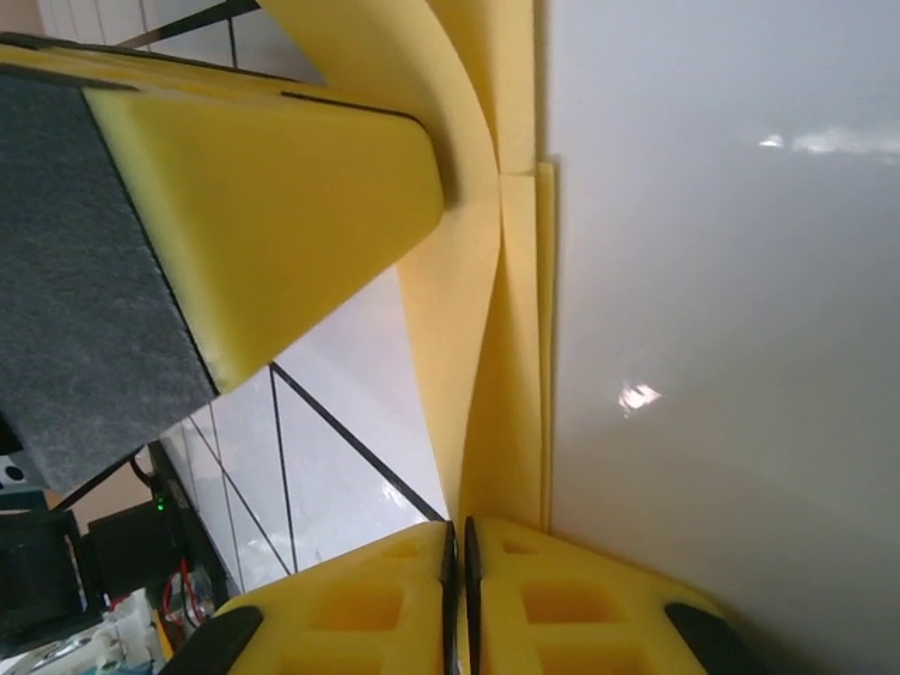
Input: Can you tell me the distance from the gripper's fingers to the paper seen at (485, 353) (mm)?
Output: 34
